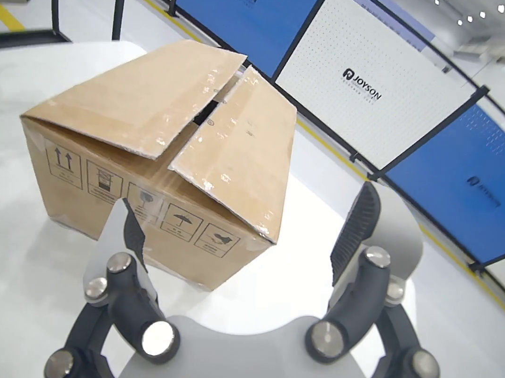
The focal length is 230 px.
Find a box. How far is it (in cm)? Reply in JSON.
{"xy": [205, 189], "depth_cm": 18.6}
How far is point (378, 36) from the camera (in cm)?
186.4
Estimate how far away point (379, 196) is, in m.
0.088
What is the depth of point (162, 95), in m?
0.240
